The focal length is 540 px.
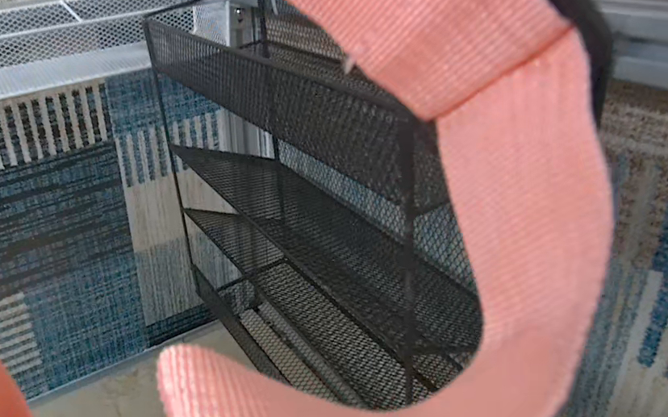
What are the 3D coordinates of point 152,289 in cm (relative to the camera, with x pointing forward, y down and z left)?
(68.4, 10.0, 23.8)

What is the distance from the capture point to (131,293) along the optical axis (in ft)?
2.187

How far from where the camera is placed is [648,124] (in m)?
0.353

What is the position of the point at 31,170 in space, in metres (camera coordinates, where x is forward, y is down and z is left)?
(0.533, -0.039, 0.327)

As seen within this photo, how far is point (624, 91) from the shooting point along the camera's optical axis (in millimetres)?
356

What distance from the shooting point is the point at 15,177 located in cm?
52.4

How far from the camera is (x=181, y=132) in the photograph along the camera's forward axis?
25.18 inches

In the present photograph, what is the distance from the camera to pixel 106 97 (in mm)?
561

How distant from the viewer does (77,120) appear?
548 millimetres

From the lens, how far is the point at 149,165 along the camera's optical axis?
62.2 cm

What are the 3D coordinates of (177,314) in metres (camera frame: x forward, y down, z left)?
(0.724, 0.137, 0.215)

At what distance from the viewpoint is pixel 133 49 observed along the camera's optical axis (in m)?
0.516
